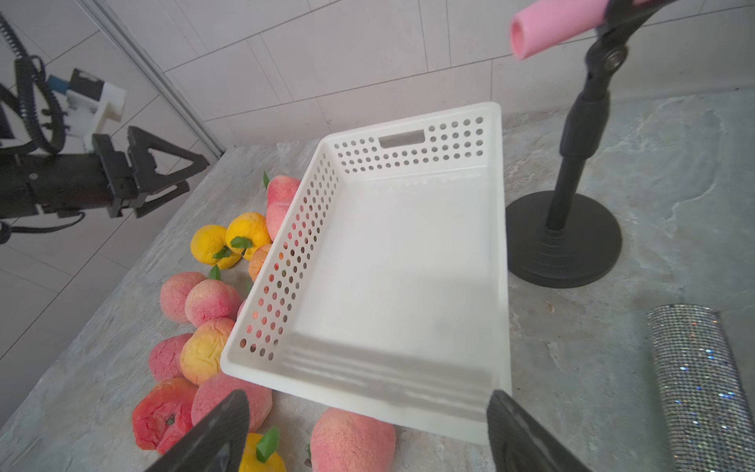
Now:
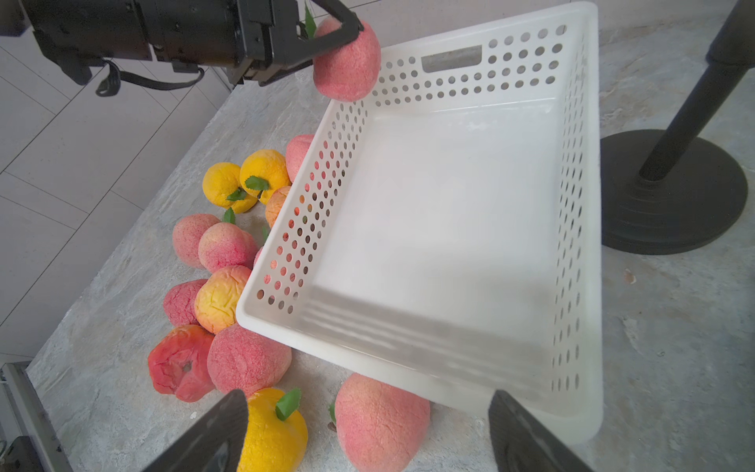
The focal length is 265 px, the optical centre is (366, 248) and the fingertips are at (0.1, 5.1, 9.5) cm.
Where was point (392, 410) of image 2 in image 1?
[359, 437]
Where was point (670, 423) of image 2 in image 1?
[587, 428]
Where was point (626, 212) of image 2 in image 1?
[541, 256]
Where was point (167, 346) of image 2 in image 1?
[152, 400]
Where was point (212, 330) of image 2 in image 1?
[196, 382]
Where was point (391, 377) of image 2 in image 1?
[362, 407]
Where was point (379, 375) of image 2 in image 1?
[351, 407]
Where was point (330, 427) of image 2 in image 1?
[306, 463]
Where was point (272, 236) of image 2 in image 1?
[254, 288]
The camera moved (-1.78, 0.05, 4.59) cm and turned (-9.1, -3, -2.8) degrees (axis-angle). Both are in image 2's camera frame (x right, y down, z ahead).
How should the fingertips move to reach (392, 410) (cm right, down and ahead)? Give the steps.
Match in image 1: (359, 437)
Lens distortion: small, but non-square pixels can throw off triangulation
Depth by eye ≈ 18.2 cm
Right of the camera ≈ 1.8 cm
Down from the camera ≈ 10.3 cm
Offset = (right, down, depth) − fingertips = (1.8, 10.3, 18.2) − (0.1, 5.1, 9.5) = (1.7, 5.2, 8.7) cm
Between the fingers? no
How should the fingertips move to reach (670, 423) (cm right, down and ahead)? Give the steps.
Match in image 1: (587, 428)
Lens distortion: small
Corrected for the turn = (587, 428) rotated by (9.1, 3, 2.8) degrees = (582, 388)
Parallax in x = 582 − 670 = -88 px
Pixels from centre = 582 − 366 = 216 px
Depth = (focal length × move right − pixels from centre × move ahead) / parallax = (265 × (-1.78) − 216 × 4.59) / (-88) = (-471.7 − 991.44) / (-88) = -1463.14 / (-88) = 16.6 cm
Right of the camera ≈ 19.2 cm
Down from the camera ≈ 10.2 cm
Offset = (right, down, depth) − fingertips = (19.2, 10.2, 16.6) − (0.1, 5.1, 9.5) = (19.1, 5.1, 7.1) cm
Between the fingers? no
